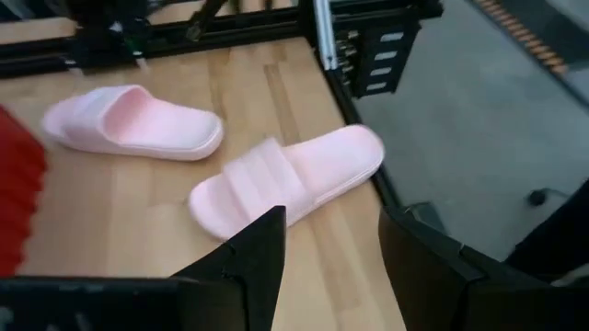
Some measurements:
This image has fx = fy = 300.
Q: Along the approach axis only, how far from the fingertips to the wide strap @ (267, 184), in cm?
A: Still 21.3 cm.
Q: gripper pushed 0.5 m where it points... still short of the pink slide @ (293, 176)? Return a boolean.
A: false
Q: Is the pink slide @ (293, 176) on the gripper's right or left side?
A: left
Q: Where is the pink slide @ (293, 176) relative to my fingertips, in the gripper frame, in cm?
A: It's 1.6 cm to the left, 6.7 cm down and 21.6 cm forward in the gripper's frame.
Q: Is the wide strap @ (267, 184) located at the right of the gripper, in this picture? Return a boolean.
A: false
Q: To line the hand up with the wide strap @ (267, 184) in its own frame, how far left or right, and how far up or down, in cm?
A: To center the wide strap @ (267, 184) on the tool axis, the gripper moves 4.4 cm to the left and 7.6 cm down.
